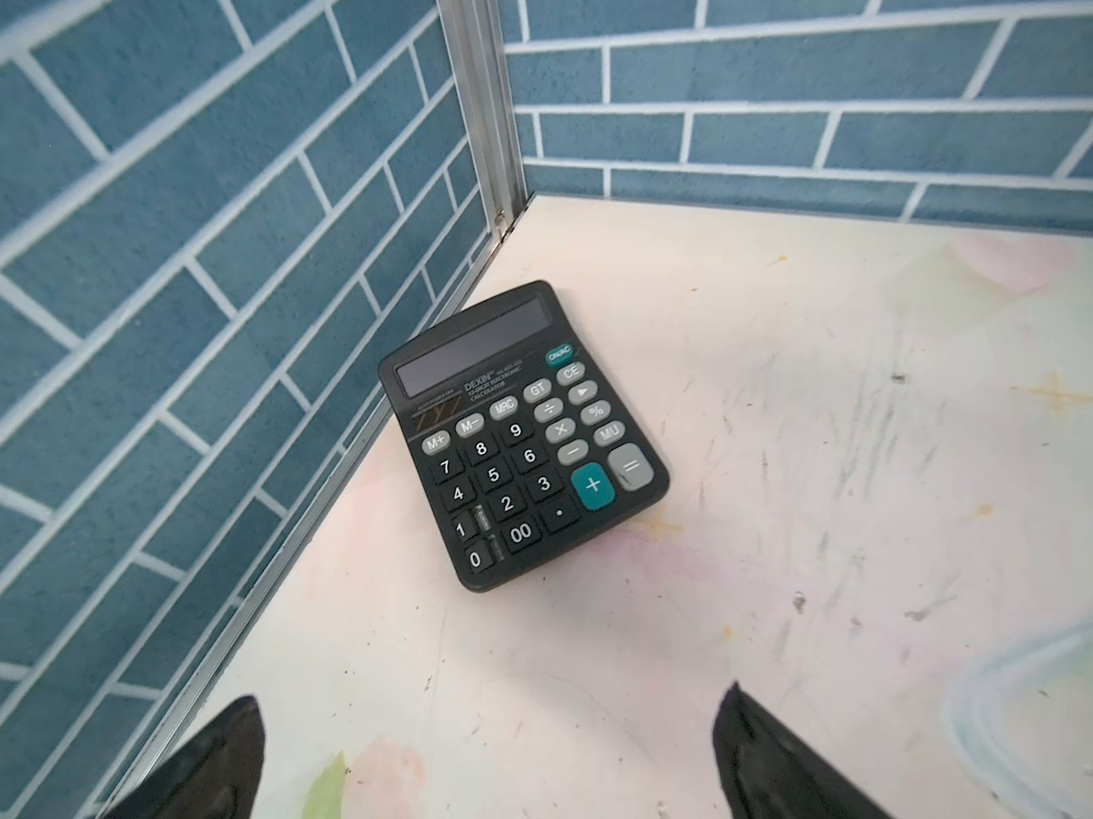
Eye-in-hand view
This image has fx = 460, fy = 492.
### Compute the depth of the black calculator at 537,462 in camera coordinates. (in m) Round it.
0.25 m

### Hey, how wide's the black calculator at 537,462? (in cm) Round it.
12 cm

